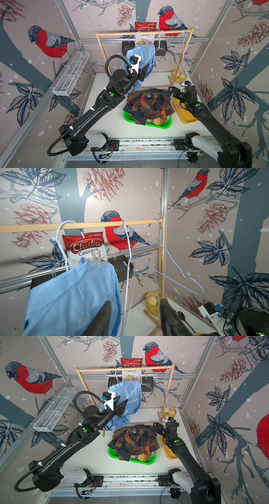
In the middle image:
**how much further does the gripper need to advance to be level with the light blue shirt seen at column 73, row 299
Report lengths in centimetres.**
7.6 centimetres

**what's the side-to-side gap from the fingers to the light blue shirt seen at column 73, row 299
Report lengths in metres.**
0.132 metres left

